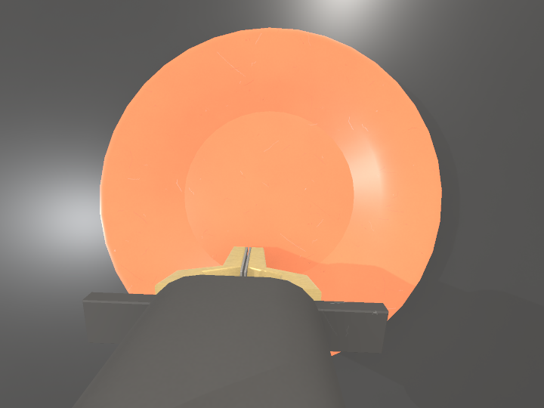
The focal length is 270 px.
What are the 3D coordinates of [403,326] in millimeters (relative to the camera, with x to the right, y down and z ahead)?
(73, 68, 150)

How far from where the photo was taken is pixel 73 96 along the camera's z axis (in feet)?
0.560

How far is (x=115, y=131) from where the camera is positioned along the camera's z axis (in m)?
0.143

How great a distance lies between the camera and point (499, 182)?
15.4 cm

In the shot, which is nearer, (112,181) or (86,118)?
(112,181)

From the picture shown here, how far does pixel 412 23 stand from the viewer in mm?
165

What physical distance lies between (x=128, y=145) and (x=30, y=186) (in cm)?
7.8

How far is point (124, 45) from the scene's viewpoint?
172mm

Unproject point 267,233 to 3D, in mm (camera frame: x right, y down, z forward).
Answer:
(-2, 16, 154)

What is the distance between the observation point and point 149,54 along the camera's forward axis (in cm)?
17.1

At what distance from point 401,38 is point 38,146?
0.765 feet

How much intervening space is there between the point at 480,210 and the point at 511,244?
25 millimetres

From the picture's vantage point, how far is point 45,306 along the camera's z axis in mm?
160

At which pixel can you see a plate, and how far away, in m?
(273,168), 0.157 m

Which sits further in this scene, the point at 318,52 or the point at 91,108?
the point at 91,108

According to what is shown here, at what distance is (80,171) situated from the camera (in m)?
0.166

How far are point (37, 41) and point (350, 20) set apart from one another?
0.658 ft
